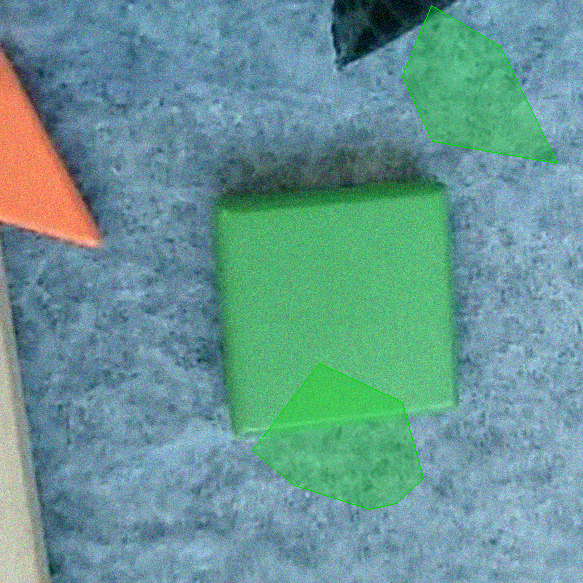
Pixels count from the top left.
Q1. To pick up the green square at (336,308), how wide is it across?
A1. ~3 cm.

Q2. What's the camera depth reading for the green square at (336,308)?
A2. ~13 cm.

